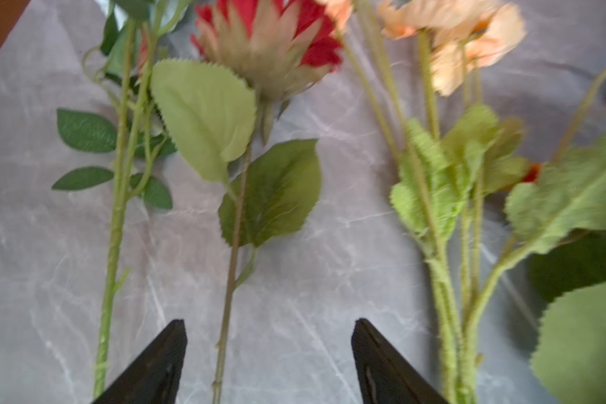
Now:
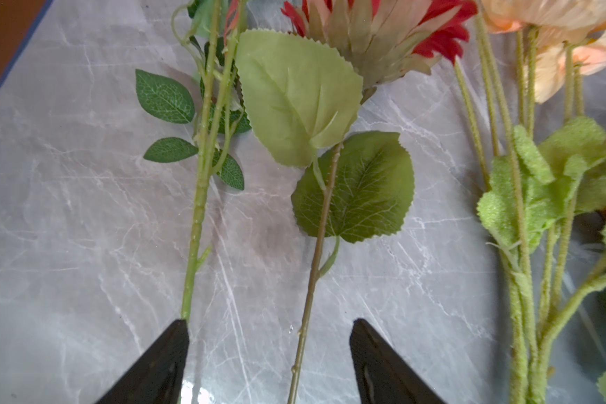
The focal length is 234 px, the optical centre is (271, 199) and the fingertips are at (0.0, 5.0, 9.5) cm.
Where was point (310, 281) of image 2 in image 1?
[228, 293]
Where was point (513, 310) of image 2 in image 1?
[436, 299]
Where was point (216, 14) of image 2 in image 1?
[128, 51]
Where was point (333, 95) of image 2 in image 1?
[234, 110]
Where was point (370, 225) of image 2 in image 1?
[271, 228]
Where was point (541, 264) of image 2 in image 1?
[459, 249]
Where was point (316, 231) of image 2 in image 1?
[234, 241]
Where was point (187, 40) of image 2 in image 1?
[99, 77]
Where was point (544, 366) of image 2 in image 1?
[470, 353]
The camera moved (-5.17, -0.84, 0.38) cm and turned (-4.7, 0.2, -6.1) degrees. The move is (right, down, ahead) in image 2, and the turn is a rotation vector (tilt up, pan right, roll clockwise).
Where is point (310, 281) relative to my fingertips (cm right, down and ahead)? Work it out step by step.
Match in image 1: (228, 293)
Lens distortion: small
Corrected for the turn = (228, 293) rotated by (4.7, -0.2, 6.1) degrees = (220, 267)
Parallax in x = 220 - 310 = -90 px
Pixels from centre = 220 - 271 = -51 px
Depth = (focal length * move right - pixels from centre * move ahead) / parallax = (234 * (-5.17) - (-51) * 0.38) / (-90) = (-1209.78 - (-19.38)) / (-90) = -1190.4 / (-90) = 13.2 cm
Right of the camera ~ 2.2 cm
Down from the camera ~ 4.3 cm
Offset = (right, down, depth) - fingertips = (2.2, 4.3, 13.2) - (0.0, 5.0, 9.5) = (2.2, -0.7, 3.7) cm
Between the fingers? no
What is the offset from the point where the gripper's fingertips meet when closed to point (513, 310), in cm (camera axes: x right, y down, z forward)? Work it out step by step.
Match in image 1: (436, 299)
Lens distortion: small
Corrected for the turn = (436, 299) rotated by (4.7, -0.2, 6.1) degrees = (419, 293)
Parallax in x = 419 - 513 = -94 px
Pixels from centre = 419 - 271 = 148 px
Depth = (focal length * move right - pixels from centre * move ahead) / parallax = (234 * (-5.17) - 148 * 0.38) / (-94) = (-1209.78 - 56.24) / (-94) = -1266.02 / (-94) = 13.5 cm
Right of the camera ~ 14.0 cm
Down from the camera ~ 6.0 cm
Offset = (right, down, depth) - fingertips = (14.0, 6.0, 13.5) - (0.0, 5.0, 9.5) = (14.0, 1.0, 4.0) cm
Between the fingers? no
